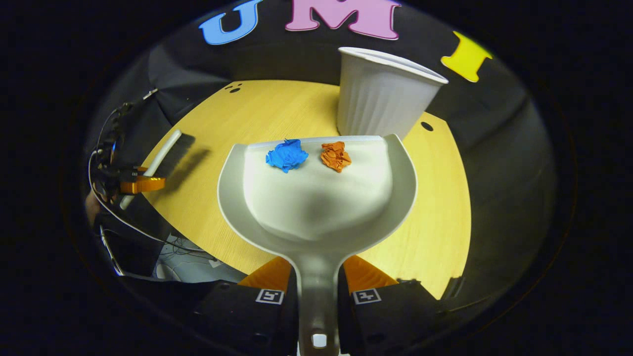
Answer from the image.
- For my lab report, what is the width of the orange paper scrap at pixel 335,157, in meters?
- 0.028 meters wide.
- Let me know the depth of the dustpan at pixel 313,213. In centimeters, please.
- Roughly 15.1 centimeters from the viewpoint.
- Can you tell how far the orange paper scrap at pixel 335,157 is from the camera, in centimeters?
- The orange paper scrap at pixel 335,157 sits about 16.9 centimeters away.
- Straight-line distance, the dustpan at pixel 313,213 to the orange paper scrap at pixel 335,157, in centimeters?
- 7.1 centimeters
